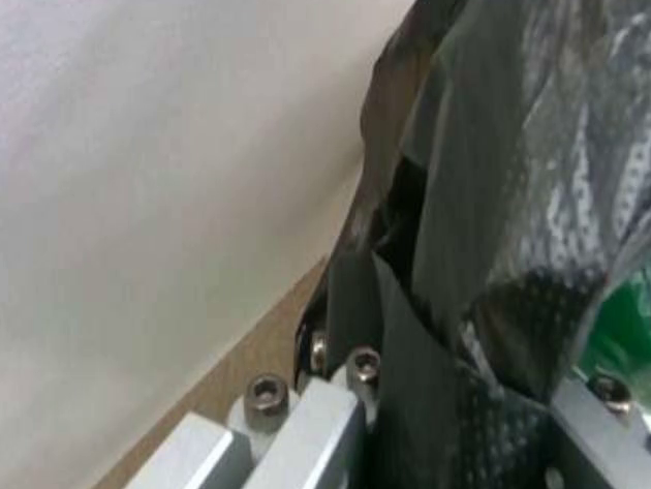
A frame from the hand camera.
Operator: depth of the spot at [597, 484]
[cm] Digits only.
Robot: 7.0
Operator: What distance is the spot at [603, 425] from the camera at in cm? Digits only.
Robot: 7.7
Operator: What is the depth value of the spot at [261, 345] in cm? Digits only.
Robot: 40.6
Operator: Length of the straight line joining the spot at [596, 417] and the spot at [261, 345] in cm? Digits only.
Robot: 34.3
Operator: does the spot at [596, 417] exceed 6 centimeters in distance from the camera
(Y/N)
Robot: Y
